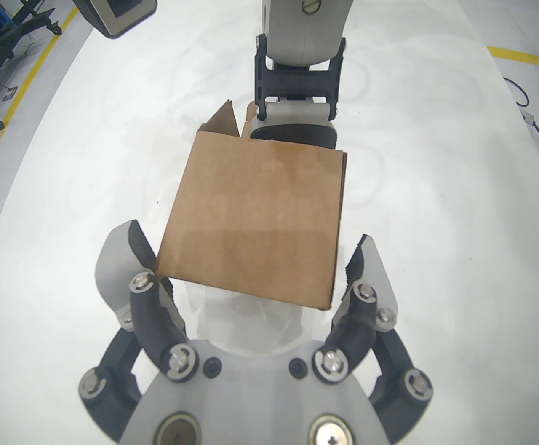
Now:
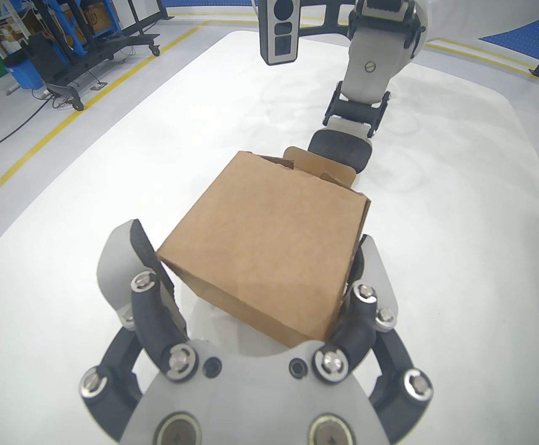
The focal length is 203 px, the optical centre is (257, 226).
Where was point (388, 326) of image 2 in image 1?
on the gripper
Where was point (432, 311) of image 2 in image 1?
[397, 270]
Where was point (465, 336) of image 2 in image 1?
[432, 286]
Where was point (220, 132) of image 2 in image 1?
[138, 130]
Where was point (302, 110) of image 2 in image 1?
[225, 71]
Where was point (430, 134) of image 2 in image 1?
[374, 61]
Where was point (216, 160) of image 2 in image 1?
[144, 168]
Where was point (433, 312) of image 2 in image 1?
[398, 271]
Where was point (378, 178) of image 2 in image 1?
hidden
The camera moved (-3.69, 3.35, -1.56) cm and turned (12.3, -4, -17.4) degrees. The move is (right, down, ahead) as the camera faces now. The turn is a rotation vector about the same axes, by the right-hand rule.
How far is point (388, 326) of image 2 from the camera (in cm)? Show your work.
Same point in image 1: it moves with the camera, so can't triangulate
Estimated depth ≈ 7.8 cm
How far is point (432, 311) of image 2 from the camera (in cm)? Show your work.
Same point in image 1: (397, 270)
Lens distortion: too large to triangulate
Estimated depth ≈ 15.3 cm
